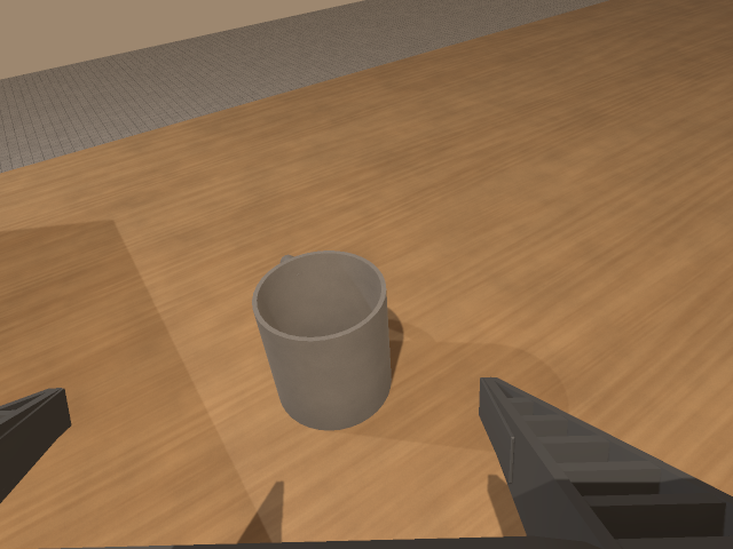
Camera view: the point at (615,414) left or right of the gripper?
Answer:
Right.
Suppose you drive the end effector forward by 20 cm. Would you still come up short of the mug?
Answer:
No.
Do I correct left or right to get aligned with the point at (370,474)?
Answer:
Right.
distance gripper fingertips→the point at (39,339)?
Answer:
Roughly 39.4 cm.
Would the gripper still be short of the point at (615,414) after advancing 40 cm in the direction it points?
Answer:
No.
